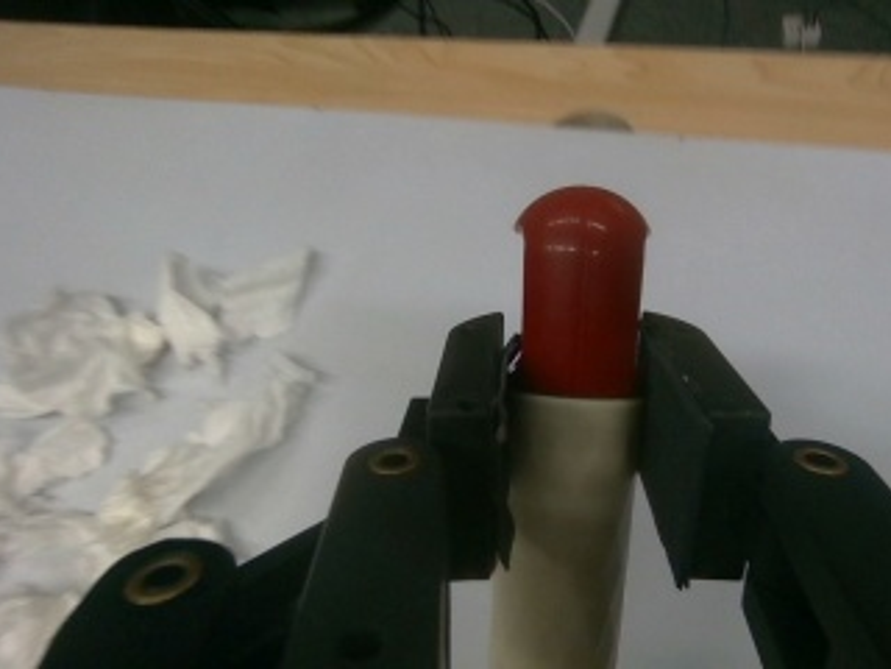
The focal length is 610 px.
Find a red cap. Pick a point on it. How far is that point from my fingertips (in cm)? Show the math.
Where the fingertips would meet: pixel (559, 369), depth ≈ 11.2 cm
Red cap: pixel (583, 229), depth ≈ 8.4 cm
Ahead = object depth - fingertip depth = 8.4 - 11.2 = -2.8 cm
Right of the fingertips ≈ 0.1 cm
Down from the fingertips ≈ -2.1 cm
Total distance = √(ahead² + right² + down²) = √((-2.8)² + 0.1² + (-2.1)²) = 3.5 cm
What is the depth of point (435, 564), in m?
0.057
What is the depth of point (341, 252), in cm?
28.2
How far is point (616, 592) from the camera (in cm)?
9.8
